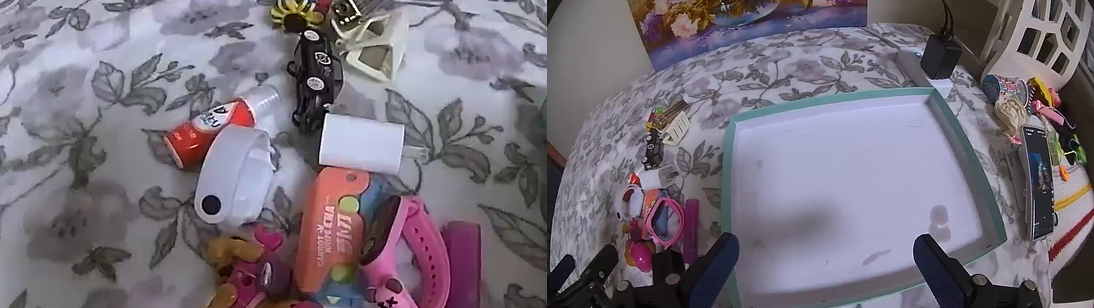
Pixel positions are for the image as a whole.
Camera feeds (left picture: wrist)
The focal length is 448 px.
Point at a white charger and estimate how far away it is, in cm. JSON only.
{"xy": [361, 143], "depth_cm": 21.9}
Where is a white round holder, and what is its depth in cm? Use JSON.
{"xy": [236, 178], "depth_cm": 20.8}
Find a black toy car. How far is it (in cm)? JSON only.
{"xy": [318, 78], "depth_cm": 25.3}
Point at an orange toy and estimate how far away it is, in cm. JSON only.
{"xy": [331, 231], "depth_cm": 21.4}
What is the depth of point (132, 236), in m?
0.245
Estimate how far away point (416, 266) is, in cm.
22.1
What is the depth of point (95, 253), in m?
0.241
